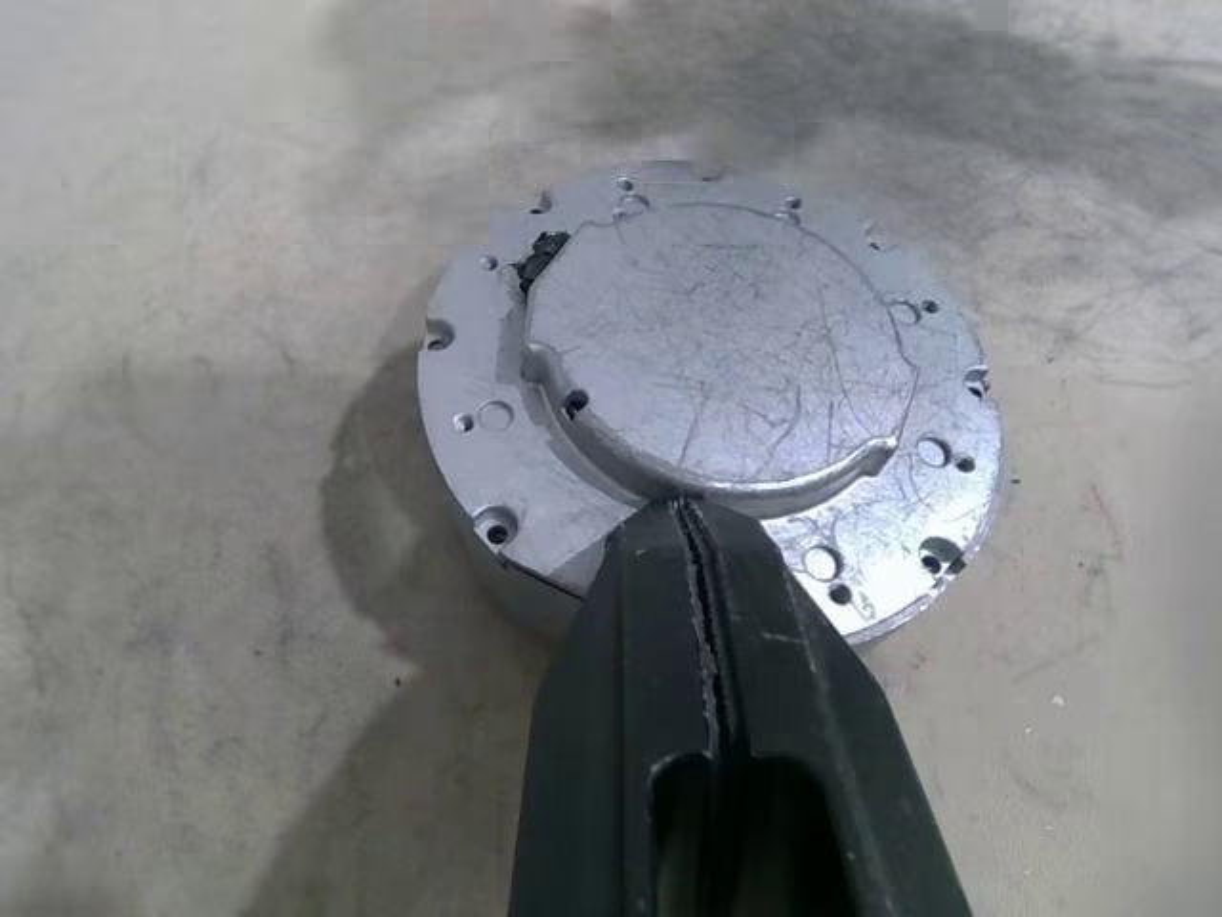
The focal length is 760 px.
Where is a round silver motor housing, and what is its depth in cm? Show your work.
Position in the image: (659, 333)
Edge pixels: (420, 393), (994, 407)
Apparent size = sqrt((994 - 420)^2 + (407 - 393)^2) = 574 px
Actual size ≈ 8.6 cm
Distance = focal length * actual size / apparent size = 760 * 8.6 / 574 = 11.4 cm
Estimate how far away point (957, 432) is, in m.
0.111
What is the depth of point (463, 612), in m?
0.127
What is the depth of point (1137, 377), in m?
0.169
